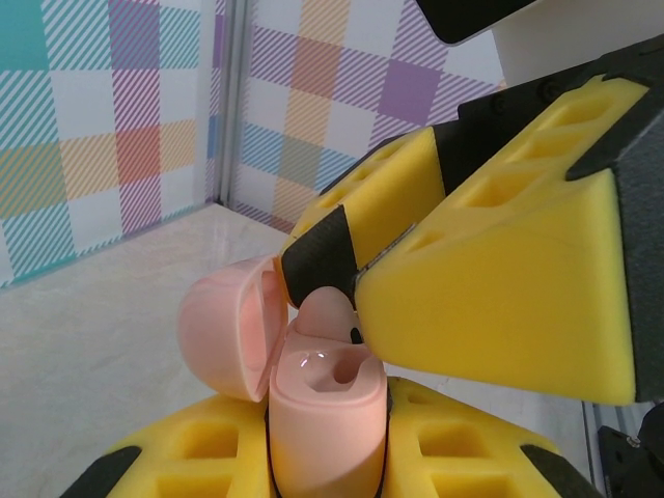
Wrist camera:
Q: Between the point at [127, 177] and the point at [150, 317], what's the distance in millimeters?
A: 268mm
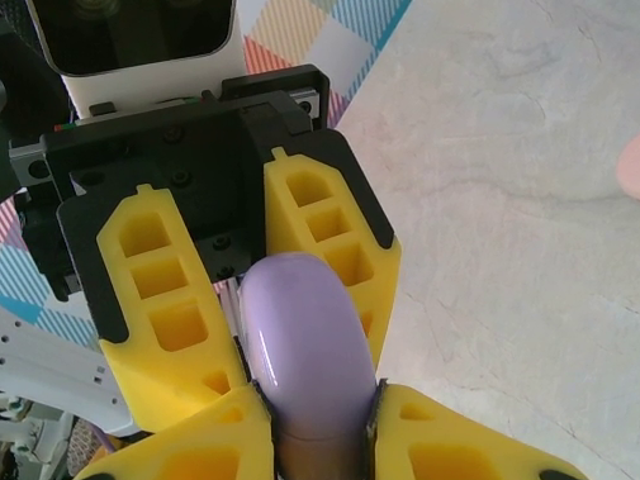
Q: Between the point at [556, 52] and the point at [622, 266], what's the distance in millimeters?
A: 207mm
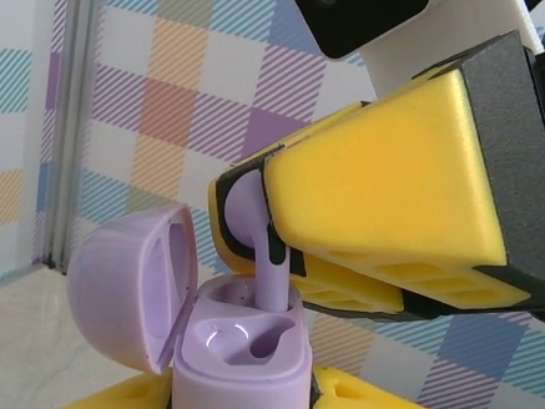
Q: Between the point at [55, 39] and the point at [85, 351], what's the distance in millimeters?
A: 461mm
